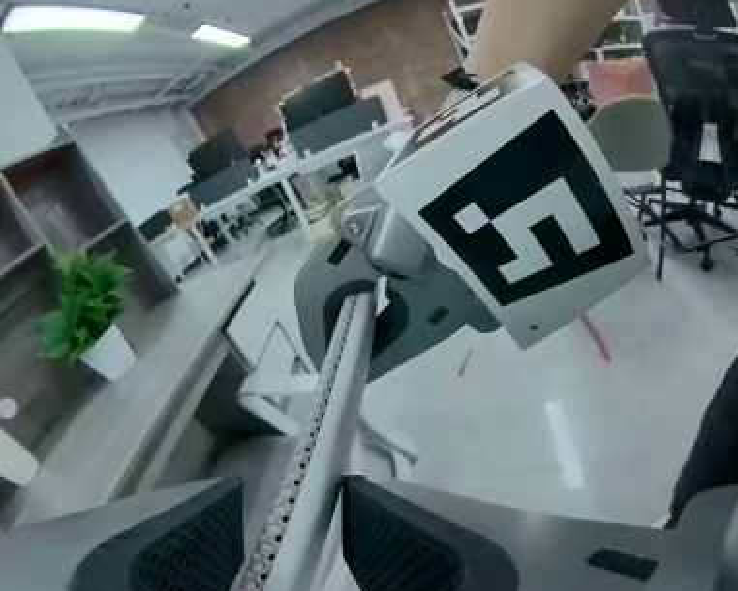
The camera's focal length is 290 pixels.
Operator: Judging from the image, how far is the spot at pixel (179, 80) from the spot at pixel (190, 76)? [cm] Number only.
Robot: 26.9
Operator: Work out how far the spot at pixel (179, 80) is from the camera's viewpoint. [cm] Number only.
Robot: 360.2
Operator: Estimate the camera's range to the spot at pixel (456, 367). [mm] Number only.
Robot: 1135
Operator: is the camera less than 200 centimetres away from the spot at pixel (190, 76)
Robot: No.
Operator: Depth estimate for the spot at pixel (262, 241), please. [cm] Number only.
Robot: 363.1
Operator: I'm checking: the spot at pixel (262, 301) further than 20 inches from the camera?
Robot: Yes.
